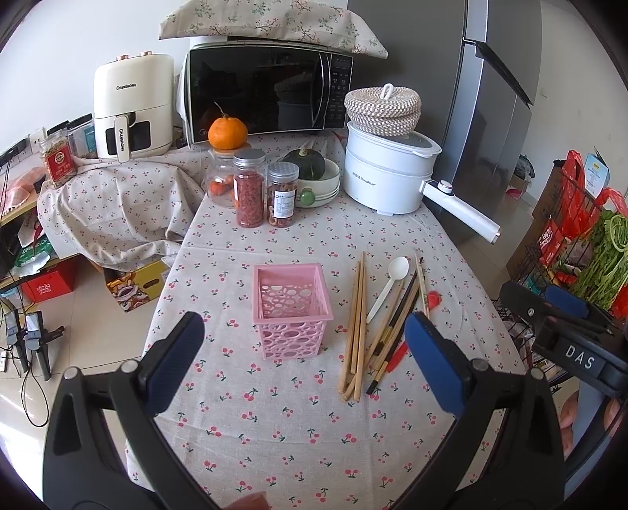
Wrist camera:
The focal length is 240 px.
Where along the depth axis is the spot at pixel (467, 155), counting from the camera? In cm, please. 54.1
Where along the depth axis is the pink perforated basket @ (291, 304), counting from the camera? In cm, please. 30.2
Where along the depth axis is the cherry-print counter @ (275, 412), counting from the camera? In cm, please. 22.7
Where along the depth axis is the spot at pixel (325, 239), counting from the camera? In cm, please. 46.9
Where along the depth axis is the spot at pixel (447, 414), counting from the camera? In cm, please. 21.5
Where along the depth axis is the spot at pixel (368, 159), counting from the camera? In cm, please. 48.3
